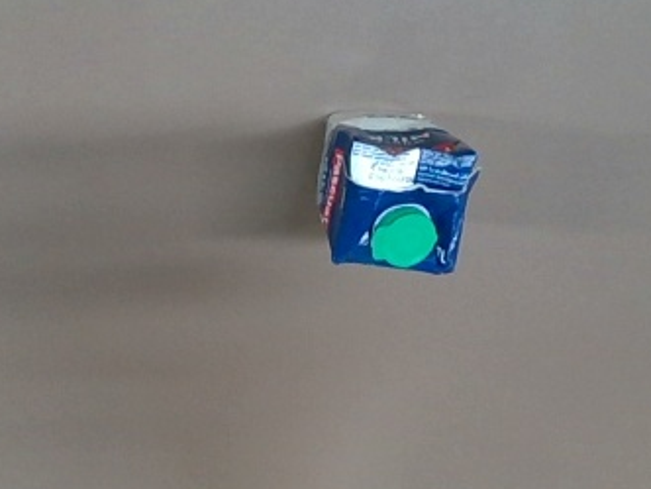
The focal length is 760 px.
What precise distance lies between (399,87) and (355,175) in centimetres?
20.5

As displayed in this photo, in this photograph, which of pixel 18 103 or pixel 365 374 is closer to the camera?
pixel 18 103

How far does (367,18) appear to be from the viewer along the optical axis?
1.824 feet

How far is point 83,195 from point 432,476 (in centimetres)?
38.2

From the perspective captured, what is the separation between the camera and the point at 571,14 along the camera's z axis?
22.08 inches

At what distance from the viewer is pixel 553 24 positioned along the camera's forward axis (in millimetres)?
562

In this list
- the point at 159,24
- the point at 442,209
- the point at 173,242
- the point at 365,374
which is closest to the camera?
the point at 442,209

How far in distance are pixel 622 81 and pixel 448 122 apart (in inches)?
5.12

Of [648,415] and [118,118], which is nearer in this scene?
[118,118]

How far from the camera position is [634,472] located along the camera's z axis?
0.674 metres

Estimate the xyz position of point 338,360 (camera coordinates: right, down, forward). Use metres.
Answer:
(0.010, 0.096, 0.634)

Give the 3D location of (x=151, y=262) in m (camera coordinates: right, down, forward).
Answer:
(-0.140, 0.014, 0.604)

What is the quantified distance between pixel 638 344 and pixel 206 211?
0.369 meters

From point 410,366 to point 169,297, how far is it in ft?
0.682

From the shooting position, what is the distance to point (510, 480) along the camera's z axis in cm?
67.2

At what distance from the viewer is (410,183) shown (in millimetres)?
389

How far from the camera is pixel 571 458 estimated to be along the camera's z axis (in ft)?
2.193

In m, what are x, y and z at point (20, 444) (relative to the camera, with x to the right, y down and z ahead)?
(-0.269, 0.176, 0.648)

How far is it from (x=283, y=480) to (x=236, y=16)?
0.392 m

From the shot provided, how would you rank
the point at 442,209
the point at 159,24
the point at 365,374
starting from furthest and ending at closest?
1. the point at 365,374
2. the point at 159,24
3. the point at 442,209

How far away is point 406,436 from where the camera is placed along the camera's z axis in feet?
2.156

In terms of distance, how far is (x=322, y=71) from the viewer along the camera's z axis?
0.566 meters

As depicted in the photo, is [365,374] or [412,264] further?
[365,374]
